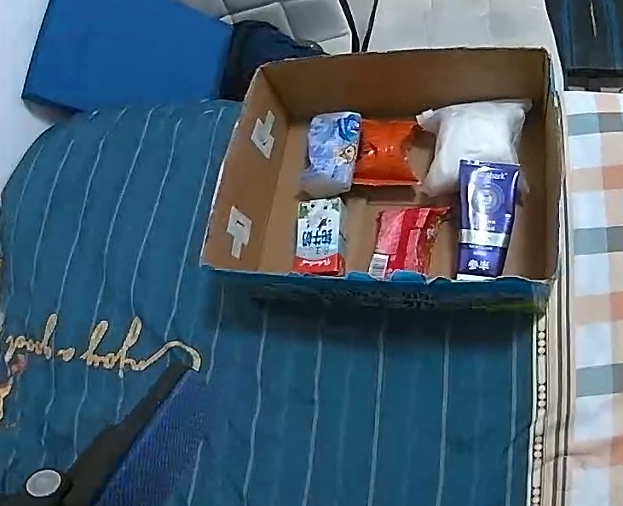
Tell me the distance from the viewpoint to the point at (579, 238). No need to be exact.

Somewhere near 52cm.

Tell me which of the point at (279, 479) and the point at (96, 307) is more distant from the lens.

That's the point at (96, 307).

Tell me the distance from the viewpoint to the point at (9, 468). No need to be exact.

Maybe 66cm.

